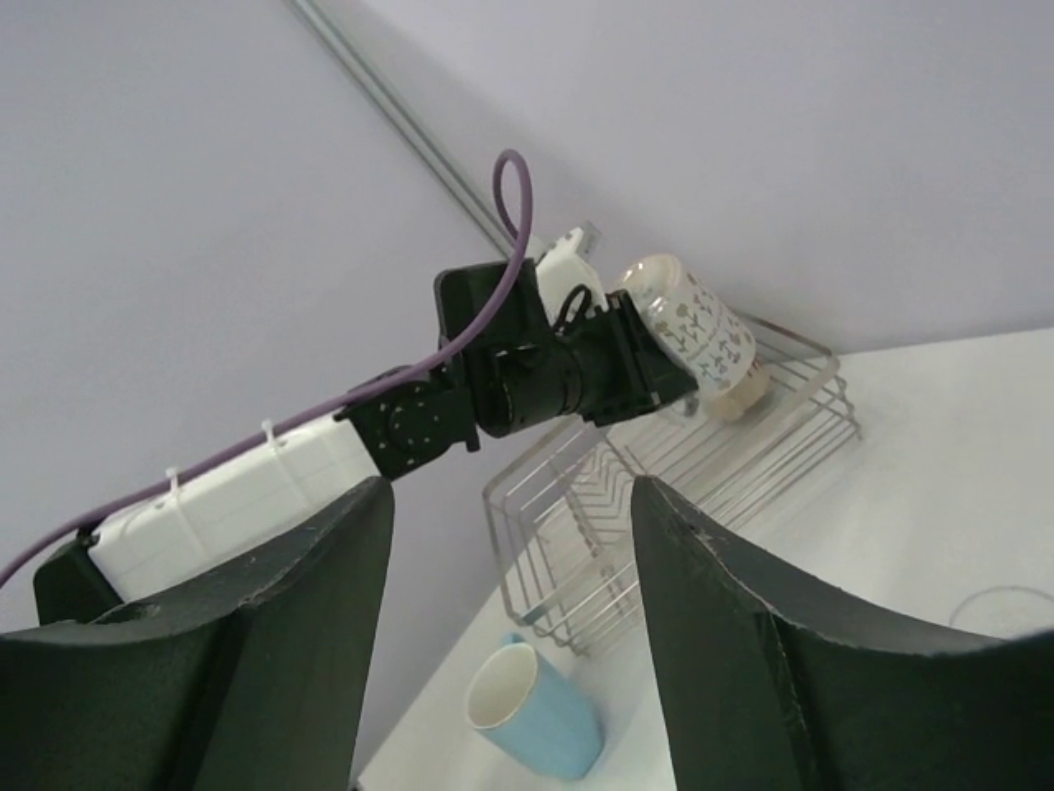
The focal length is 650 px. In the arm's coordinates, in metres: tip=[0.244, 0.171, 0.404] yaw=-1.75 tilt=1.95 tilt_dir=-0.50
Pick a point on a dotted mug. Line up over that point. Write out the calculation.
Dotted mug: pixel (700, 335)
Going straight down, the gripper lands: below the image
Gap right in the image ≈ 0.074 m
Gap up in the image ≈ 0.393 m
Image right, in the arm's axes = (cos(yaw), sin(yaw)) = (cos(-1.75), sin(-1.75)) = (-0.178, -0.984)
Image up, in the arm's axes = (-sin(yaw), cos(yaw)) = (0.984, -0.178)
Move = gap right × image right + gap up × image up = 0.074 × (-0.178, -0.984) + 0.393 × (0.984, -0.178) = (0.374, -0.143) m
Goal = tip + move = (0.244, 0.171) + (0.374, -0.143) = (0.618, 0.028) m
Distance to move = √(0.374² + (-0.143)²) = 0.400 m
Lined up to begin with (within 0.02 m)? 0.400 ≥ 0.02, so no
